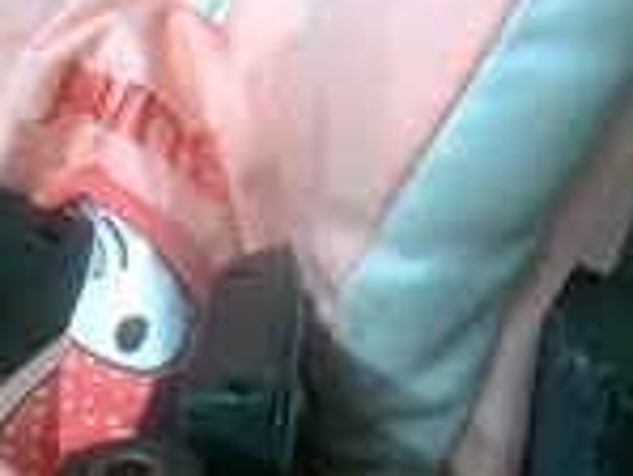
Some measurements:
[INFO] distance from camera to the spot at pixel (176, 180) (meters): 0.094
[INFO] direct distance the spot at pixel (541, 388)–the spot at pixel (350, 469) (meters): 0.020
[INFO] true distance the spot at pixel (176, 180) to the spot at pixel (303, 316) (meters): 0.019
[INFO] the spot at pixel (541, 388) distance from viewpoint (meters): 0.088
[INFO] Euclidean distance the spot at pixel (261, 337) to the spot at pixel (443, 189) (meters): 0.020
